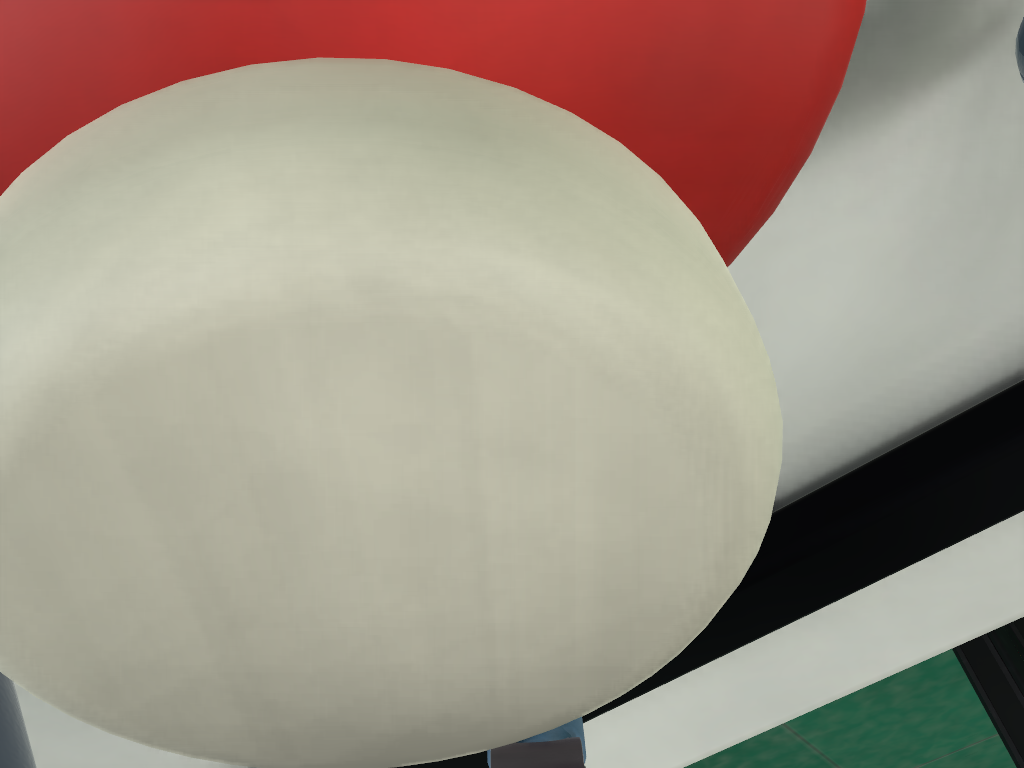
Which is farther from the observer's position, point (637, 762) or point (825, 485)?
point (637, 762)

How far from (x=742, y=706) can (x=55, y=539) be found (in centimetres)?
24.7

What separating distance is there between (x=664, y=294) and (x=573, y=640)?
1.6 cm

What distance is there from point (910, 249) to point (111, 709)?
0.15 meters

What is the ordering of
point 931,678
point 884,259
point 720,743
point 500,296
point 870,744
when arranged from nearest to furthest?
point 500,296 → point 884,259 → point 720,743 → point 931,678 → point 870,744

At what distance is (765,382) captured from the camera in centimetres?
3.1

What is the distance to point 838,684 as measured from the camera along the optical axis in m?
0.25

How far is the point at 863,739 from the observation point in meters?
2.21

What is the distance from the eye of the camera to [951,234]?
152 mm

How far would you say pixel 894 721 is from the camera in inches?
85.12

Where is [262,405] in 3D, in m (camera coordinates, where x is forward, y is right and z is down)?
(0.026, -0.007, 0.001)

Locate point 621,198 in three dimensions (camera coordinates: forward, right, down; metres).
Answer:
(0.027, 0.003, -0.005)

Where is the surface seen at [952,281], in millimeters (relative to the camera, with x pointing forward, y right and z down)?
(158, 76, -18)

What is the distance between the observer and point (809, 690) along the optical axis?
9.75 inches

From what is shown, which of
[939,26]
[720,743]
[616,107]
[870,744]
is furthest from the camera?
[870,744]

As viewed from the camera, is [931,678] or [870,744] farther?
[870,744]

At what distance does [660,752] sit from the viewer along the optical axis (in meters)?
0.26

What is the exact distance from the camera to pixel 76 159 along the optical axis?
1.03 inches

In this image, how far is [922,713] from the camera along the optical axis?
215.2 cm

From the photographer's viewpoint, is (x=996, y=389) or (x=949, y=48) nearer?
(x=949, y=48)

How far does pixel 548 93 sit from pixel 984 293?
0.400 feet

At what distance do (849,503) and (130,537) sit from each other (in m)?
0.17

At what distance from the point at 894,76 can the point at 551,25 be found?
8.6cm
